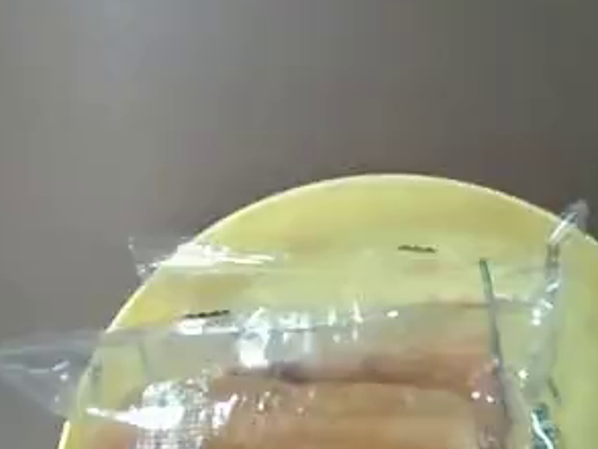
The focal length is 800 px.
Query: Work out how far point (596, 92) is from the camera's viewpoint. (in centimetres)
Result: 23.9 centimetres
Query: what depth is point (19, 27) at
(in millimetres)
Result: 272 millimetres
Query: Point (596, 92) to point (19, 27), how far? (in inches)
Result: 7.5 inches
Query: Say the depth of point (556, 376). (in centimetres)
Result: 22.1 centimetres
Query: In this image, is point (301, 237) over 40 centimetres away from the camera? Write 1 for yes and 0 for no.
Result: 0
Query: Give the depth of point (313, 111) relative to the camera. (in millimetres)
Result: 251 millimetres
